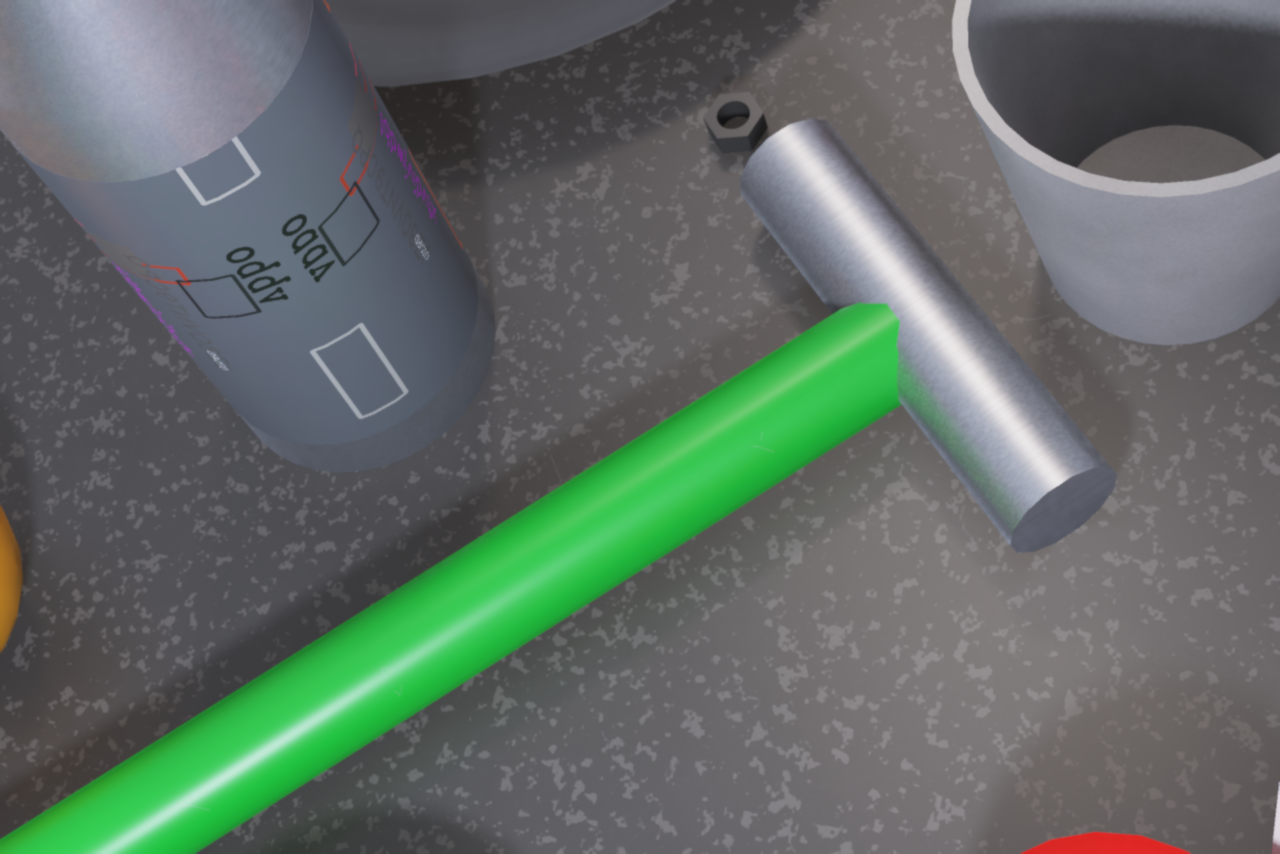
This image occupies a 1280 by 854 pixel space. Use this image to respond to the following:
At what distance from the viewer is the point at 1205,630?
45.4cm

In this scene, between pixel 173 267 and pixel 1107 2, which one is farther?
pixel 1107 2

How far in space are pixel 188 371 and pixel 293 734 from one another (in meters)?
0.116

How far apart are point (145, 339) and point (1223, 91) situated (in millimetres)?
265

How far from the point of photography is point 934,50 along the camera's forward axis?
21.03 inches

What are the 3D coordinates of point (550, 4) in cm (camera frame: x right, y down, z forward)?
(-2.2, -10.6, 54.8)

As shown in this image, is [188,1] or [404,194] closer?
[188,1]

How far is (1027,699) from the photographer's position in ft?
1.496

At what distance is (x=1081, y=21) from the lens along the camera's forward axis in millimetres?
475

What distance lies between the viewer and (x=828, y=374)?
472 millimetres

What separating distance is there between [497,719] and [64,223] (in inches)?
7.44

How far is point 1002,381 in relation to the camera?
1.513ft

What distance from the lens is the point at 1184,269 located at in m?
0.443

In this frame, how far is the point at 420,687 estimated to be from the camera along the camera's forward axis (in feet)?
1.536

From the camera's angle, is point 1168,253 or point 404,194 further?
point 404,194

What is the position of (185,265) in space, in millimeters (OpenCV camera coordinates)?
(-90, -32, 434)
